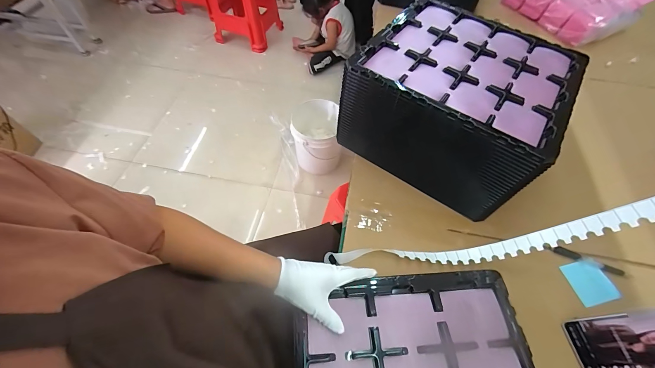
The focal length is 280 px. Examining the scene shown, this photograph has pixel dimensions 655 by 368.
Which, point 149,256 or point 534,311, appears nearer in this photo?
point 149,256

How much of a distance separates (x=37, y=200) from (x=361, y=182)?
19.62 inches

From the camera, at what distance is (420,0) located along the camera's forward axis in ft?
2.082

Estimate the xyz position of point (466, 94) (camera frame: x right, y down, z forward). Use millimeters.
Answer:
(245, -159, 495)

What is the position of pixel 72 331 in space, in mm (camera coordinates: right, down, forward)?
(-183, 106, 200)

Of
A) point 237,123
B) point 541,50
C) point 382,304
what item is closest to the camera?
point 382,304

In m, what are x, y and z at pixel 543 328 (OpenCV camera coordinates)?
(0.363, 0.242, 0.469)

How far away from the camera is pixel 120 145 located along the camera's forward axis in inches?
59.38

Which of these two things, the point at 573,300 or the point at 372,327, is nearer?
the point at 372,327

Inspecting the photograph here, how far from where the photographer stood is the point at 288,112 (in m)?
1.726

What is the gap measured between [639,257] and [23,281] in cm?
90.8

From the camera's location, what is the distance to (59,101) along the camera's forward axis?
62.48 inches

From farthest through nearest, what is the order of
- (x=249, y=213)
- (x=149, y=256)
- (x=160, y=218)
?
(x=249, y=213) → (x=160, y=218) → (x=149, y=256)

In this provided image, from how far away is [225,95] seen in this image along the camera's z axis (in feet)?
5.715

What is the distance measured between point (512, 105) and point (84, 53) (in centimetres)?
233.7

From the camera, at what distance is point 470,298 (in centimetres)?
44.7

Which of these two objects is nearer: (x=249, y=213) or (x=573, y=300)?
(x=573, y=300)

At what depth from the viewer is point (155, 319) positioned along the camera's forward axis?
0.818 feet

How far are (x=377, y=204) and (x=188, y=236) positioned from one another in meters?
0.366

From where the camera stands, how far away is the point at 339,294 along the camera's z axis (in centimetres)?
44.3

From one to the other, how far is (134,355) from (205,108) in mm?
1643

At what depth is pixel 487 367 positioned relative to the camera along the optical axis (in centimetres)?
39.7

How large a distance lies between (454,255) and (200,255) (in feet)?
1.455
